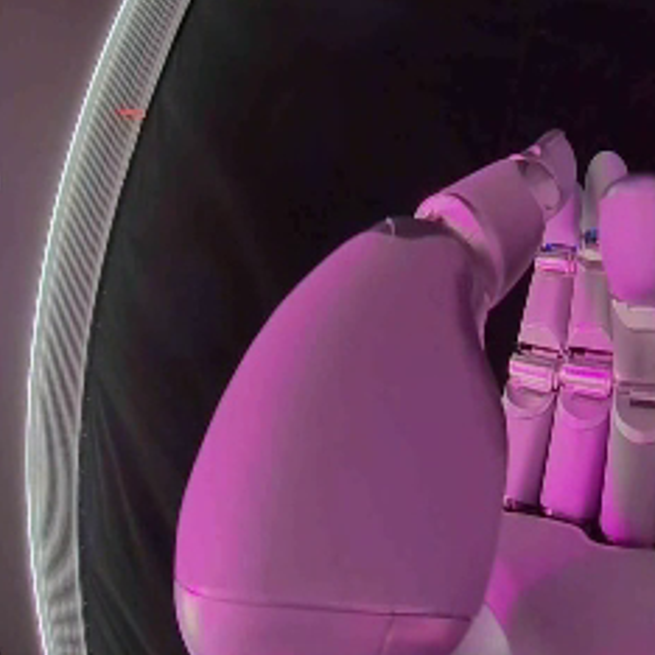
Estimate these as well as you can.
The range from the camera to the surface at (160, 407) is 105.0 centimetres.
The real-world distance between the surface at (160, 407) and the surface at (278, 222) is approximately 56.3 centimetres.
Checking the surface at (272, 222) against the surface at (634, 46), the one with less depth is the surface at (634, 46).
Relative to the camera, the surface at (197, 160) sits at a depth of 102.2 centimetres.
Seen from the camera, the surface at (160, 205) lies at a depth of 113.3 centimetres.
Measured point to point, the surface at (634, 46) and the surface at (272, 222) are 70.5 centimetres apart.
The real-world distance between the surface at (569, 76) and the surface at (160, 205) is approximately 110.5 centimetres.
